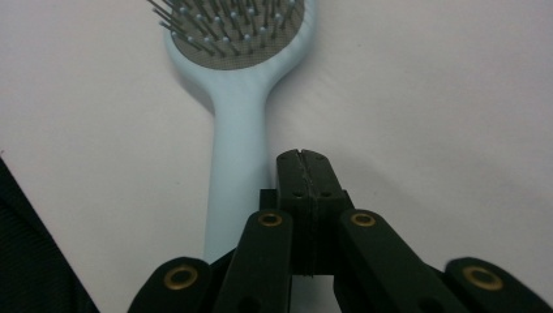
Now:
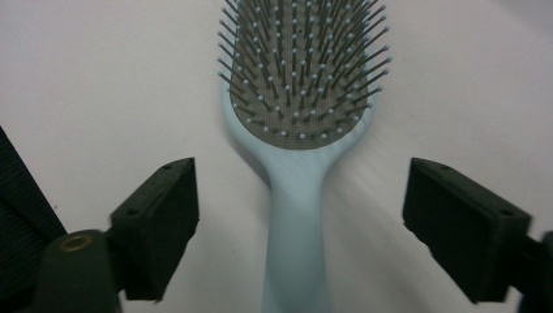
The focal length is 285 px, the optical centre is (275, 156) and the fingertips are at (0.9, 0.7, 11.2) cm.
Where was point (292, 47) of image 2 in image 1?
out of view
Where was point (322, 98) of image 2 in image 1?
[255, 15]
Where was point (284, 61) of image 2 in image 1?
out of view
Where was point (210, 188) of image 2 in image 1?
[156, 124]
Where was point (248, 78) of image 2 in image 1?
[184, 7]
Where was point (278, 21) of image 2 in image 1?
out of view
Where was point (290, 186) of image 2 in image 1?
[229, 106]
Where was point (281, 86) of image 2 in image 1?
[213, 10]
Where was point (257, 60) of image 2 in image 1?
out of view
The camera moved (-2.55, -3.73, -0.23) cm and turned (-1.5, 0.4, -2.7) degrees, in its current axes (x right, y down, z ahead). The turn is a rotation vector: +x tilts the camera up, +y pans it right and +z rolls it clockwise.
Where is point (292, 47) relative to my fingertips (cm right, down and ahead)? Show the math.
Same point in image 1: out of view, so can't triangulate
Depth by eye ≈ 13.4 cm
Right of the camera = (x - centre x) * depth / focal length = (292 - 275) * 13.4 / 285 = 0.8 cm
Down from the camera = (y - centre y) * depth / focal length = (47 - 156) * 13.4 / 285 = -5.1 cm
From the fingertips = (right, down, depth) - fingertips = (0.8, -5.1, 13.4) - (0.9, 0.7, 11.2) = (-0.1, -5.8, 2.2) cm
Is that point where the fingertips would close? no
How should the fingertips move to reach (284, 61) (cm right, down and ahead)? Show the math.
Same point in image 1: out of view, so can't triangulate
Depth by eye ≈ 13.4 cm
Right of the camera = (x - centre x) * depth / focal length = (284 - 275) * 13.4 / 285 = 0.4 cm
Down from the camera = (y - centre y) * depth / focal length = (61 - 156) * 13.4 / 285 = -4.5 cm
From the fingertips = (right, down, depth) - fingertips = (0.4, -4.5, 13.4) - (0.9, 0.7, 11.2) = (-0.5, -5.2, 2.2) cm
Is that point where the fingertips would close? no
